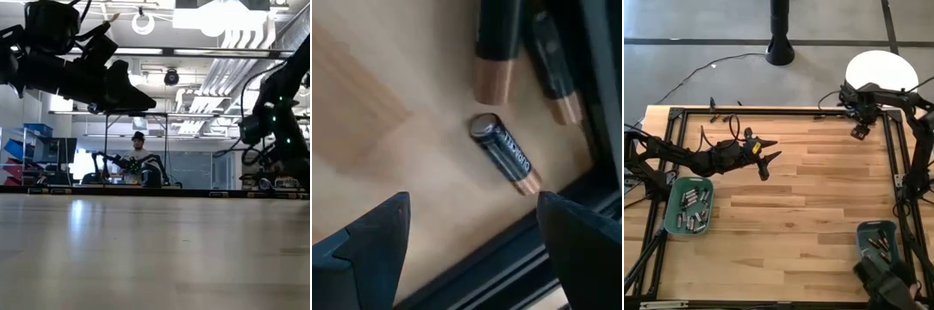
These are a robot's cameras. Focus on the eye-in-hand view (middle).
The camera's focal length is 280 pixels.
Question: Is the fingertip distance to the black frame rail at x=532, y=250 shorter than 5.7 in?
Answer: Yes.

